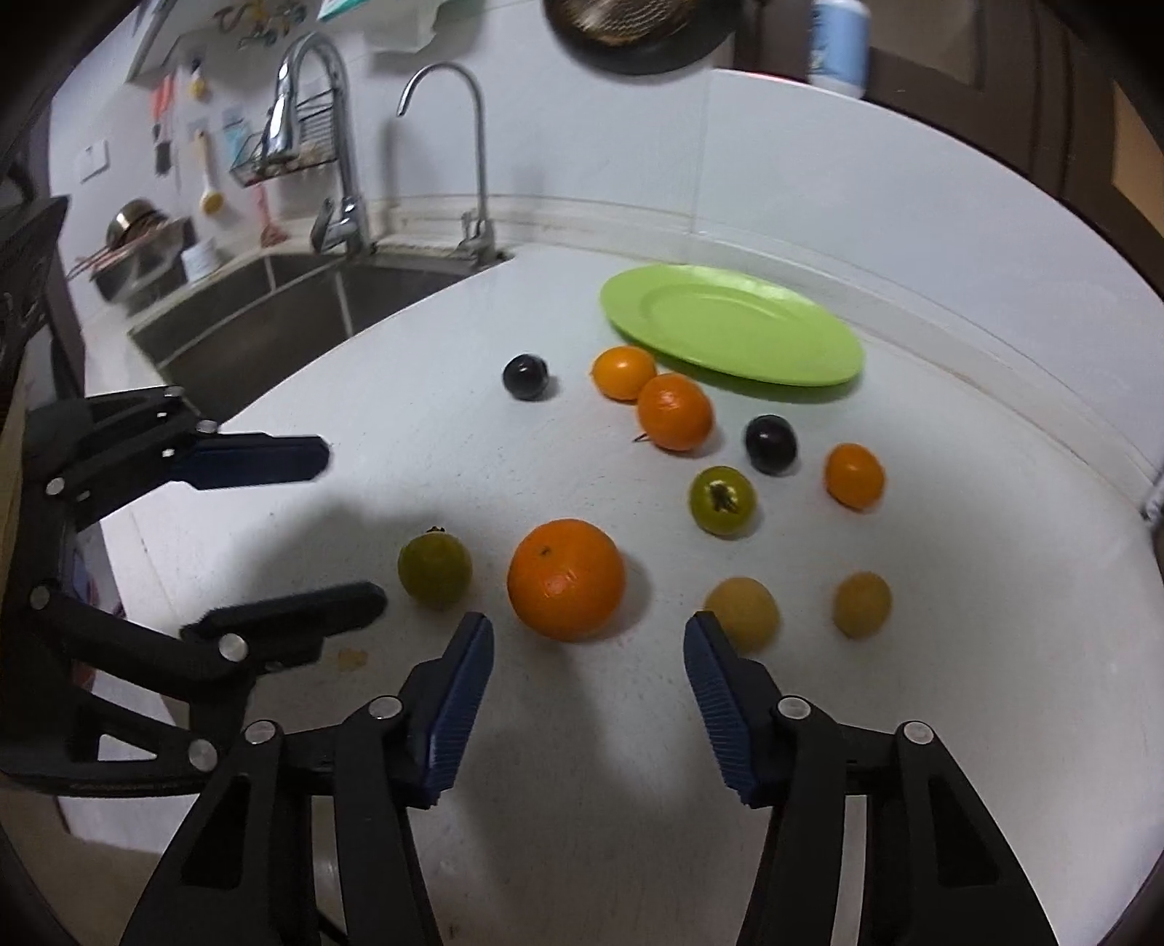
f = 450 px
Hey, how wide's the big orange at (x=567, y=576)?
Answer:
0.038 meters
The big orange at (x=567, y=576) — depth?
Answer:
0.137 meters
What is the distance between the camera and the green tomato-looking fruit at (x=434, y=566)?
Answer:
0.149 meters
